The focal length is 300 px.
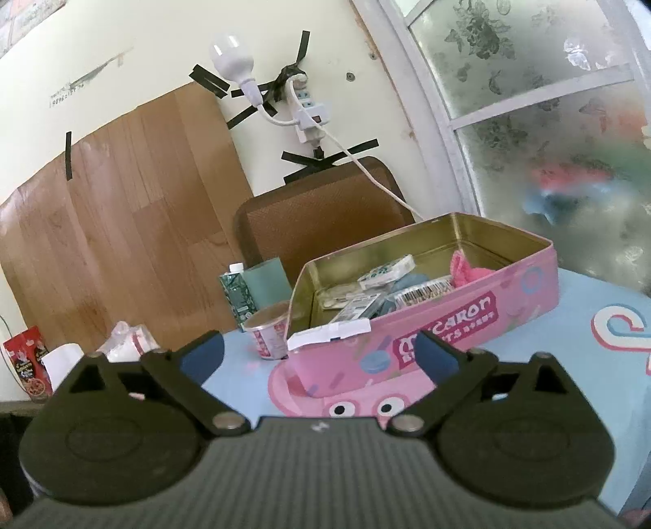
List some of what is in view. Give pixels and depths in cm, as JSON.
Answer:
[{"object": "pink tin", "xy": [468, 314], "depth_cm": 24.0}]

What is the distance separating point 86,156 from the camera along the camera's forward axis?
0.504 m

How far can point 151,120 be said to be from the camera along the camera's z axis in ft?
1.713

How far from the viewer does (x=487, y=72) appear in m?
0.398

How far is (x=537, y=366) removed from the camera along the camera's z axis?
0.216 ft

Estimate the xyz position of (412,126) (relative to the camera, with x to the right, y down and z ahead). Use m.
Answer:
(0.224, -0.318, 0.638)

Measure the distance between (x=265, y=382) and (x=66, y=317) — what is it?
0.603m

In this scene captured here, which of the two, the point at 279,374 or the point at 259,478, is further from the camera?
the point at 279,374

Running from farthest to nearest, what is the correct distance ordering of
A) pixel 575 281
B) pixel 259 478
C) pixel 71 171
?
pixel 71 171 > pixel 575 281 > pixel 259 478

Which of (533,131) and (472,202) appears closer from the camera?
(533,131)

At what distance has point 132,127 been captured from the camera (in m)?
0.517

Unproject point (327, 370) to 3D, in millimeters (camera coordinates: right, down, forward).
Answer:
(9, 100, 260)

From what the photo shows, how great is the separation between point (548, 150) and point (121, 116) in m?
0.838

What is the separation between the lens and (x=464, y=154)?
58.6 cm

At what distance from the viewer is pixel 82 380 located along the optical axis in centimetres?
6.1

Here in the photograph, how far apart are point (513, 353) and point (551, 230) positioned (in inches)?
14.02

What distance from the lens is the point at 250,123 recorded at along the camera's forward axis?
0.579 meters

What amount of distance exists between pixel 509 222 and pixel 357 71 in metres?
0.485
